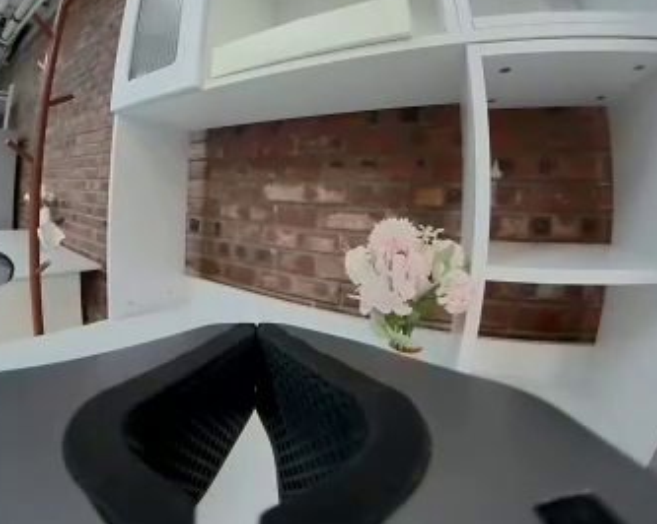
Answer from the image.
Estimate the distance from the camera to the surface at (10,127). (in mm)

Somewhere near 1585 mm.

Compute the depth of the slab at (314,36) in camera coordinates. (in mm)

It's about 325 mm away.

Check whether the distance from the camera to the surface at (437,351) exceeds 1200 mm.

nope

